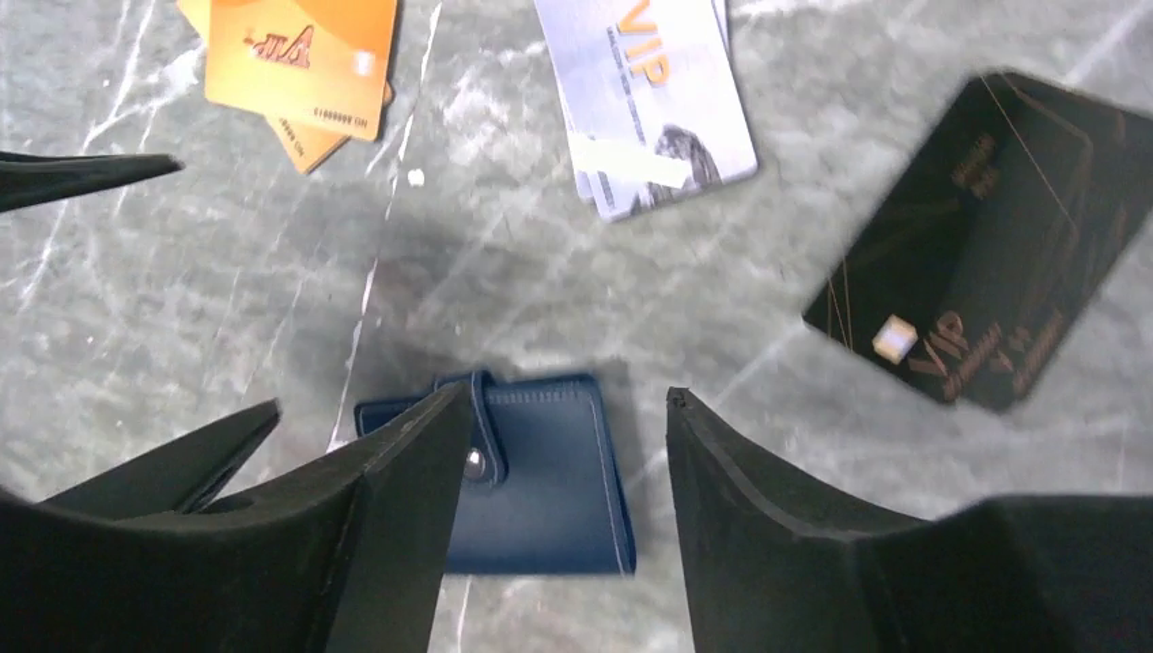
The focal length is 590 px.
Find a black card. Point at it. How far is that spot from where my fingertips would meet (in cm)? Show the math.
Where the fingertips would meet: pixel (564, 398), depth ≈ 14.9 cm
Black card: pixel (951, 299), depth ≈ 17.8 cm
Forward = object depth - fingertip depth = 17.8 - 14.9 = 2.9 cm
Right of the fingertips ≈ 11.7 cm
Down from the fingertips ≈ -2.6 cm
Total distance = √(forward² + right² + down²) = √(2.9² + 11.7² + (-2.6)²) = 12.3 cm
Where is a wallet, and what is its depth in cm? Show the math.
Position in the image: (541, 523)
Edges: (527, 381), (542, 574)
Span in the image = √((542 - 527)² + (574 - 381)²) = 194 px
Real span ≈ 7.5 cm
Distance from the camera = focal length × real span / span in the image = 590 × 7.5 / 194 = 22.8 cm
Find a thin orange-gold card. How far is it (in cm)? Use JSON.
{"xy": [298, 51], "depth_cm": 22.9}
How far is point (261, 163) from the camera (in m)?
0.247
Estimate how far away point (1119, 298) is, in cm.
16.8
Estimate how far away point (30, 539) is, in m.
0.038
